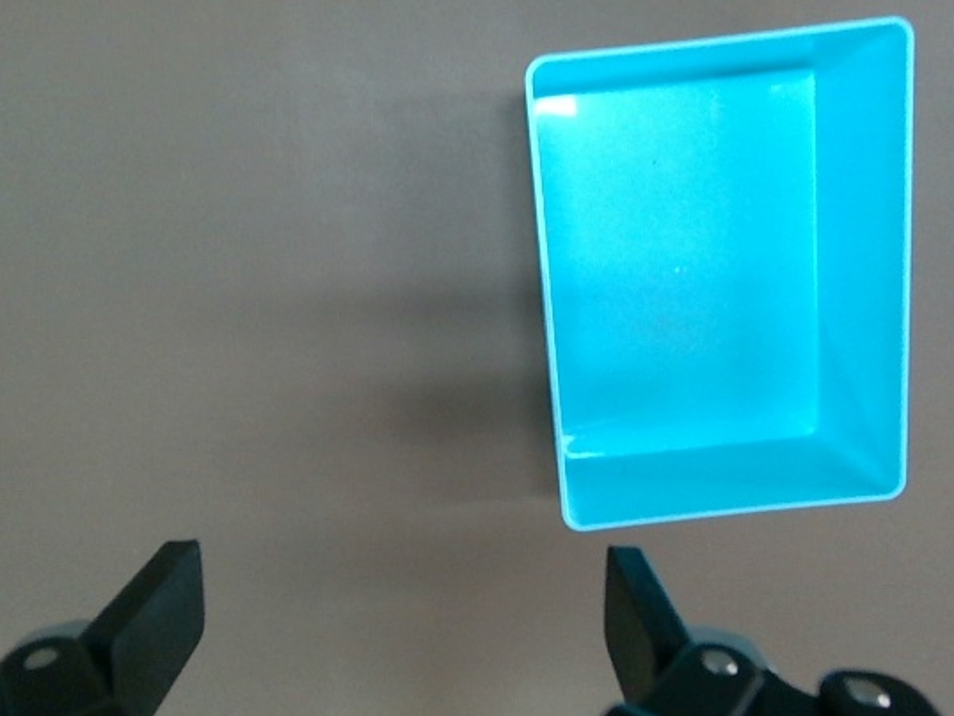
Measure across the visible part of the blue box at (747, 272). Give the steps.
Real size ≈ 25.3 cm
Edges: (544, 289), (909, 259)
Size in pixels = sqrt((909 - 544)^2 + (289 - 259)^2) = 366 px
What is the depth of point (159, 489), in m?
0.59
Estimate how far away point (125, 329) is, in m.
0.56
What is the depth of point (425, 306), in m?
0.56
